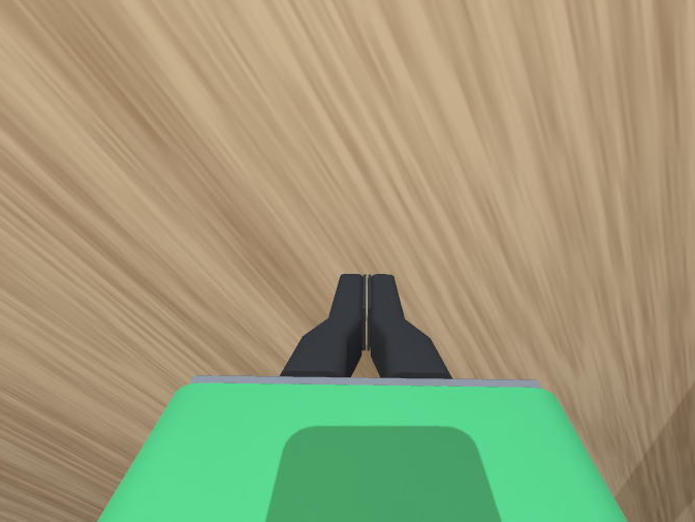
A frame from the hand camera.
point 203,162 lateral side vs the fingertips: left
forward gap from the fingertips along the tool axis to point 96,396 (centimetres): 2.3
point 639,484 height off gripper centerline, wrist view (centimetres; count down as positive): +22.7
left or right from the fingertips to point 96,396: left
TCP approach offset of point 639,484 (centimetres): 2.9
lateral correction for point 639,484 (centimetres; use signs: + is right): +23.3
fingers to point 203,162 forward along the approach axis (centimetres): 2.8
